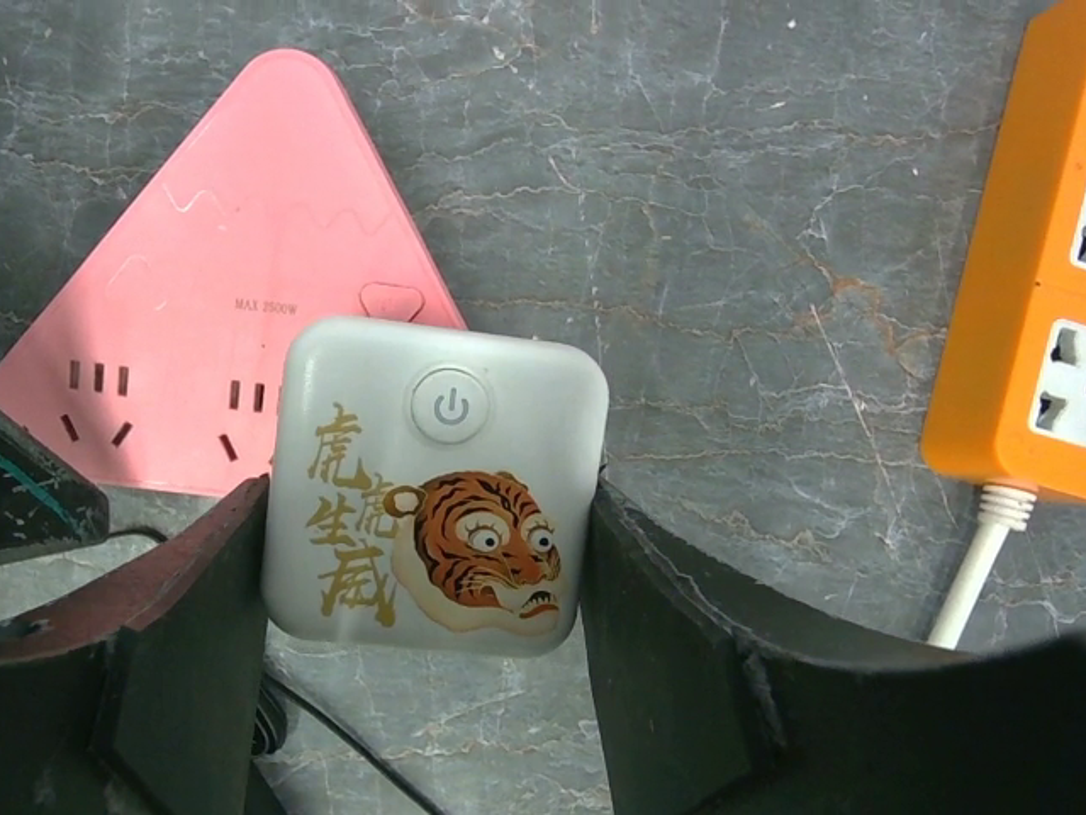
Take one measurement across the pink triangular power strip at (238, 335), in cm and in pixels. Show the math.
Real size ≈ 10.5 cm
Opposite edges: (113, 484), (381, 165)
Size in pixels = √((381 - 113)² + (484 - 165)²) = 417 px
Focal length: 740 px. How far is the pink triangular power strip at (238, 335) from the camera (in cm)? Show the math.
Depth = focal length · real size / size in pixels = 740 · 10.5 / 417 = 18.6 cm
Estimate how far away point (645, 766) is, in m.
0.100
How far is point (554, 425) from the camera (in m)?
0.122
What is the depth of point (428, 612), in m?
0.122
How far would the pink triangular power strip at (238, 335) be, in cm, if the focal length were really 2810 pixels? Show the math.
Depth = focal length · real size / size in pixels = 2810 · 10.5 / 417 = 70.8 cm
